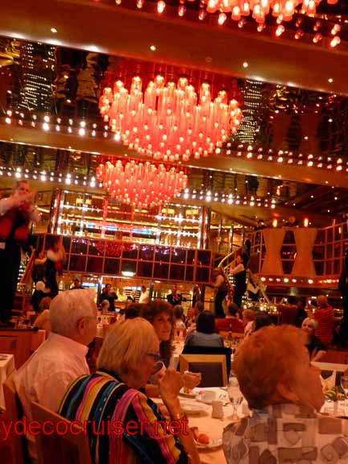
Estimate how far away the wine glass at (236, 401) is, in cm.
259.6
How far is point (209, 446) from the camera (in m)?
2.107
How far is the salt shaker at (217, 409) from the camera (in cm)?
264.8
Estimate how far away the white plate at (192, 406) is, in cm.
273.8
